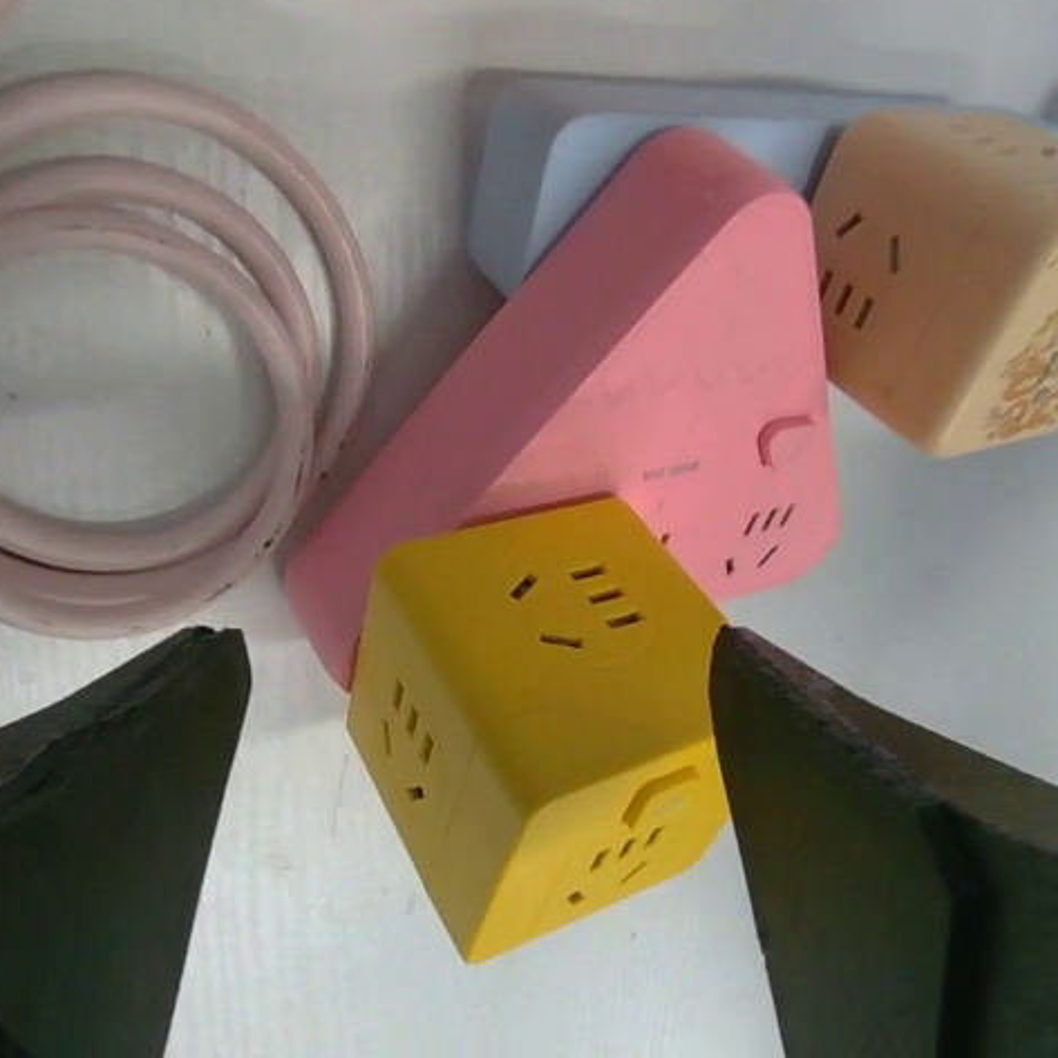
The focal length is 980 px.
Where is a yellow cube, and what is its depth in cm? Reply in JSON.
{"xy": [535, 768], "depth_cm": 15.5}
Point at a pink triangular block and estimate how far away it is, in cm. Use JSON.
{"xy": [616, 365], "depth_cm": 18.5}
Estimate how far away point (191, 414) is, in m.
0.20
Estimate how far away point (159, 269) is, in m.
0.19
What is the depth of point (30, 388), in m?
0.19
